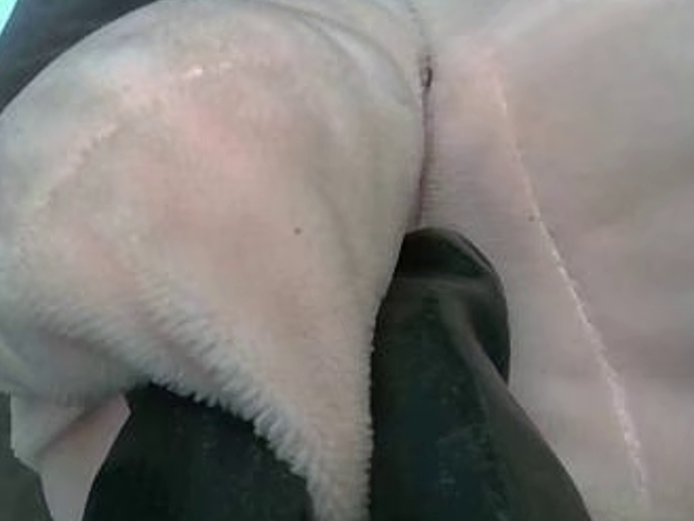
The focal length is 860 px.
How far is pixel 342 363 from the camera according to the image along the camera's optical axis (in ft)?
0.208

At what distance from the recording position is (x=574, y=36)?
0.109 m

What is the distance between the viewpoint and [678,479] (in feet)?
0.296

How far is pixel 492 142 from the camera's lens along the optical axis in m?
0.106

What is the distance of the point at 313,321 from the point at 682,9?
0.222 ft

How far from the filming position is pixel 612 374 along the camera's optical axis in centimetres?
9.6

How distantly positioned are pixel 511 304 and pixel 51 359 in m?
0.054

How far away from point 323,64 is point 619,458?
1.98 inches

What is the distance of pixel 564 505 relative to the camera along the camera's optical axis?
0.193 feet

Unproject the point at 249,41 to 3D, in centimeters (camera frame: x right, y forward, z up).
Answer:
(-0.9, 7.5, 2.0)

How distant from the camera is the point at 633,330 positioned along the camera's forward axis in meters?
0.098

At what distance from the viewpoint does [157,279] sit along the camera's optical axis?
6.0 centimetres

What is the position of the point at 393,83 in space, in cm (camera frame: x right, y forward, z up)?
(0.5, 9.4, 1.9)

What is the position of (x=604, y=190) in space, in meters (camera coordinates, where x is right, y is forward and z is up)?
(0.029, 0.103, 0.008)

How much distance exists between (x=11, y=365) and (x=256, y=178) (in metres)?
0.027

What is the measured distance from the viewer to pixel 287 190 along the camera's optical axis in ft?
0.222
